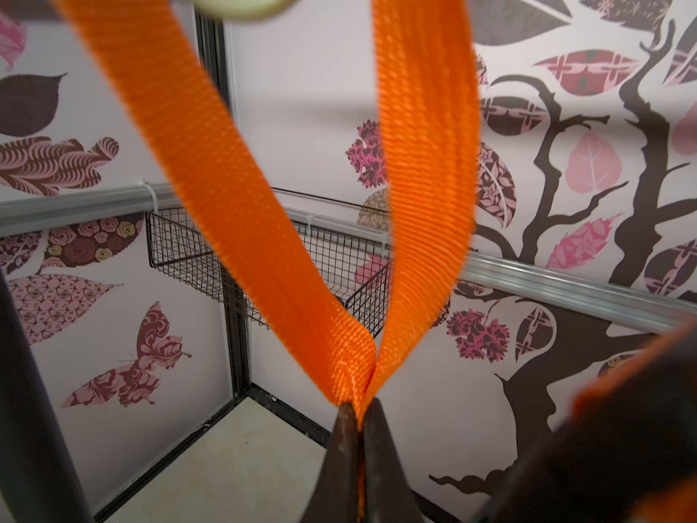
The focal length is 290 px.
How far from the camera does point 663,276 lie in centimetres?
29.2

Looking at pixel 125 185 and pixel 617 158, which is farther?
pixel 125 185

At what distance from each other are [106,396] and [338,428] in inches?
23.75

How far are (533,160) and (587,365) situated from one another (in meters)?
0.249

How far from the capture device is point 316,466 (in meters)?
0.561

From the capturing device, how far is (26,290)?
0.395 metres

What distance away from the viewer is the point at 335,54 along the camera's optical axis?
1.313ft

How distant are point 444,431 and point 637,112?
1.577ft

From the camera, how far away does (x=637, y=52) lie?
250 millimetres

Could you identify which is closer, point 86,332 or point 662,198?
point 662,198

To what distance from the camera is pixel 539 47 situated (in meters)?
0.285

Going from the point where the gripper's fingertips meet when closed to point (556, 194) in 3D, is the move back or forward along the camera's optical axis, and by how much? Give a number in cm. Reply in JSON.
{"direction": "forward", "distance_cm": 22.2}

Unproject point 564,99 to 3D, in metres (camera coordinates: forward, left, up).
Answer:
(0.288, -0.225, 0.157)

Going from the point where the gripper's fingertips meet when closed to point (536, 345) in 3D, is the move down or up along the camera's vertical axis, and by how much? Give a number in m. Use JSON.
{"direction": "down", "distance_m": 0.057}

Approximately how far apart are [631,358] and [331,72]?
1.680 ft

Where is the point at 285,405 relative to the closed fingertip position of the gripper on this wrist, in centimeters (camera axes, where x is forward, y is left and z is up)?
(60.0, 14.8, -26.1)

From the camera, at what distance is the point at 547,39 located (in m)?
0.280

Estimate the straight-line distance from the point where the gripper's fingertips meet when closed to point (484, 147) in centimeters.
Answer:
34.1

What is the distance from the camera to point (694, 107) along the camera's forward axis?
0.797 ft

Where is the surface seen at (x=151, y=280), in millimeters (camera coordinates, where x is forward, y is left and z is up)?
(521, 338, -30)

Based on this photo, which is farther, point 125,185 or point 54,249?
point 125,185

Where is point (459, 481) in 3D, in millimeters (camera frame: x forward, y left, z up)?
(514, -196, -357)

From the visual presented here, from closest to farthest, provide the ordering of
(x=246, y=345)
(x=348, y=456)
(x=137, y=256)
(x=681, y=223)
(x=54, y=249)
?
(x=348, y=456) → (x=681, y=223) → (x=54, y=249) → (x=137, y=256) → (x=246, y=345)

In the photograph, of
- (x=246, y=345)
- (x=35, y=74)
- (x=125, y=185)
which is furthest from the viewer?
(x=246, y=345)

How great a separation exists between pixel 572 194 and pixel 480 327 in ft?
0.650

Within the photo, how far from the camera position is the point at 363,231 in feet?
1.478

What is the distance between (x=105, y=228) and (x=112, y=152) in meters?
0.103
